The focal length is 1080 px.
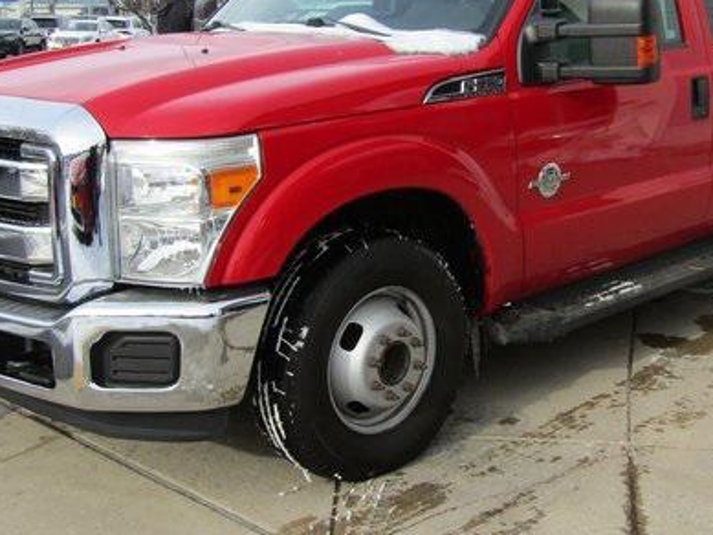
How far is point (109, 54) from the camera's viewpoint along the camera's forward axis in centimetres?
383

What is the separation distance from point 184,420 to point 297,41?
1.44m

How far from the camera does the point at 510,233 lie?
3.80 m

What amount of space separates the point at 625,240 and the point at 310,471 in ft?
5.51

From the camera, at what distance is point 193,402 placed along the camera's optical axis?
3.14 m

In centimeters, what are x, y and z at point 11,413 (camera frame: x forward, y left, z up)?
(443, 137, -58)

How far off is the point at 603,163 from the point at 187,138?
1792mm

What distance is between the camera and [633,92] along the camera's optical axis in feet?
13.6

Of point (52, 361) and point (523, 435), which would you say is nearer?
point (52, 361)

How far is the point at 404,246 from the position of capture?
347cm

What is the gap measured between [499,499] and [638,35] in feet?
5.25

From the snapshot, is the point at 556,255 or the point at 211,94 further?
the point at 556,255

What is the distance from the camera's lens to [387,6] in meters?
4.12

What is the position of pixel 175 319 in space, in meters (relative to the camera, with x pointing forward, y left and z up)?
(3.04, 0.50, -0.14)

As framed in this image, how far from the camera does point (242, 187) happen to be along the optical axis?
307 cm

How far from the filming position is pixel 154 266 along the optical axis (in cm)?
311

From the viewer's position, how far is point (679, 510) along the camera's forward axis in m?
3.36

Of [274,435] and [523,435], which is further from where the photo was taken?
[523,435]

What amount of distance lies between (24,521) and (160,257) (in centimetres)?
107

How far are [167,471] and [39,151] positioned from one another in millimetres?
1276

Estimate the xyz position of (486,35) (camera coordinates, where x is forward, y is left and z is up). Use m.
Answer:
(3.74, -0.46, 0.82)
